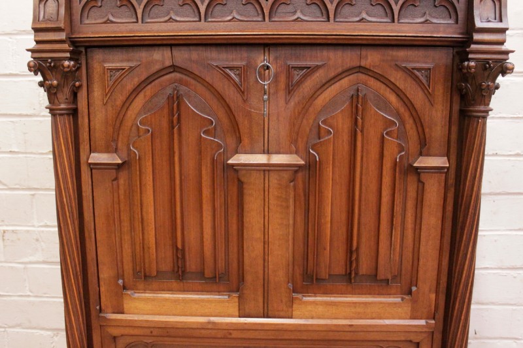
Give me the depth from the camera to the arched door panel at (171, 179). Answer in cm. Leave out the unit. 99.4
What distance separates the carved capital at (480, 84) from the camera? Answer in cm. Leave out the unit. 92.3
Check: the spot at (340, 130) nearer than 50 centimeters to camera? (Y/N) N
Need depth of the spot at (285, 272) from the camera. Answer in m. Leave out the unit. 1.001
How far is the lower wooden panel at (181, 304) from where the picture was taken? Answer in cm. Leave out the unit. 101.9
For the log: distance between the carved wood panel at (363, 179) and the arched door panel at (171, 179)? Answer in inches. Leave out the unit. 13.8
